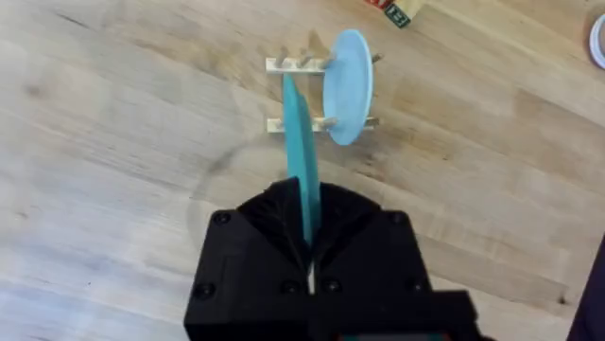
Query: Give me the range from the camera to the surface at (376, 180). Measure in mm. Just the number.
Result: 434
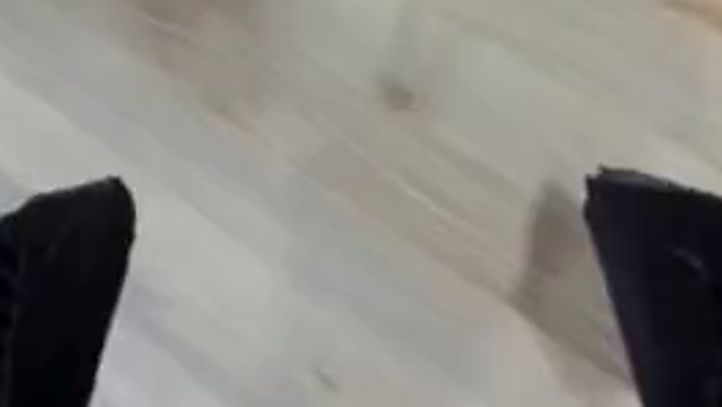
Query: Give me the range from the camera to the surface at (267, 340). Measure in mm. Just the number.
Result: 463
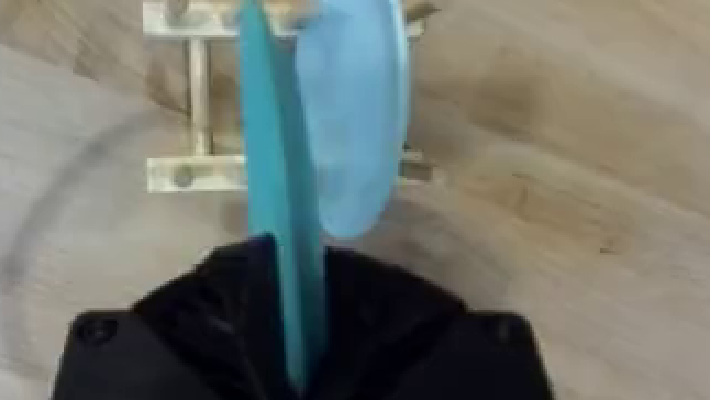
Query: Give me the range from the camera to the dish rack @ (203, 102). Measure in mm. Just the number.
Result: 361
